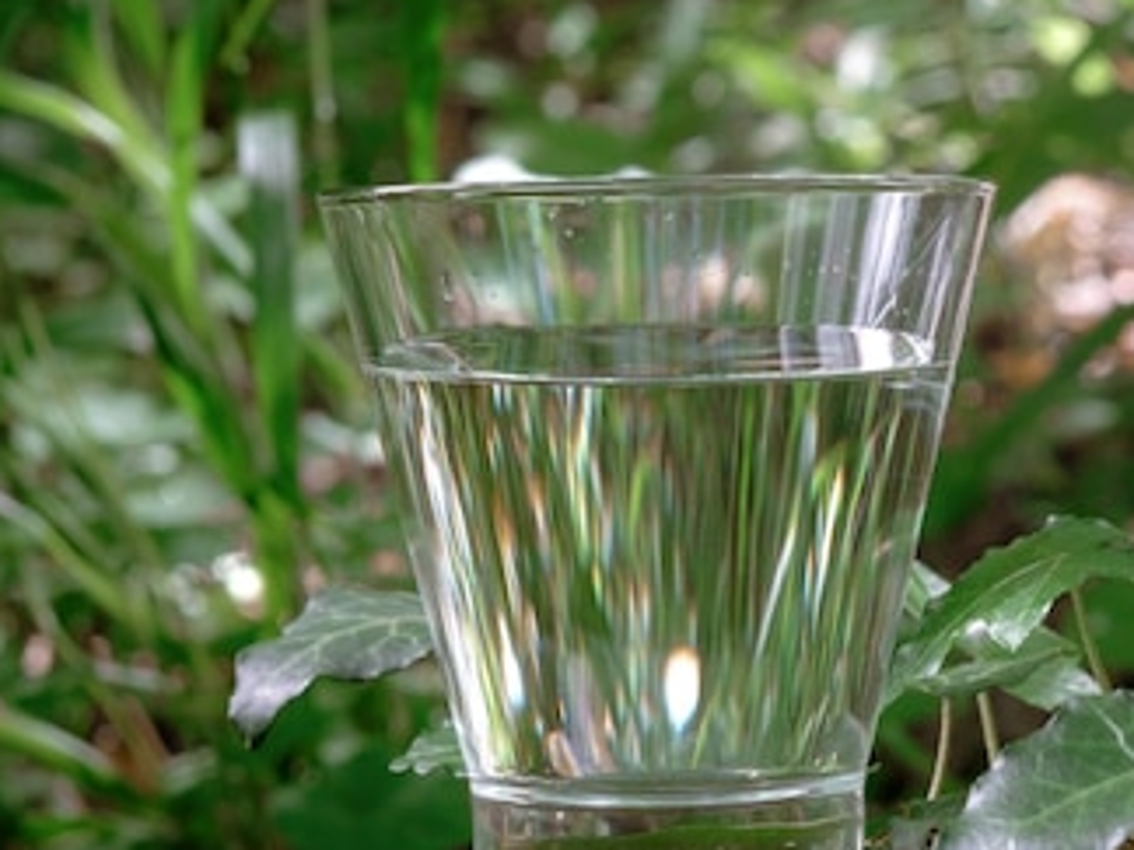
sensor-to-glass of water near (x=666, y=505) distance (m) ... 0.432
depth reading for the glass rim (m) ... 0.427
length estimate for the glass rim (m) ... 0.090
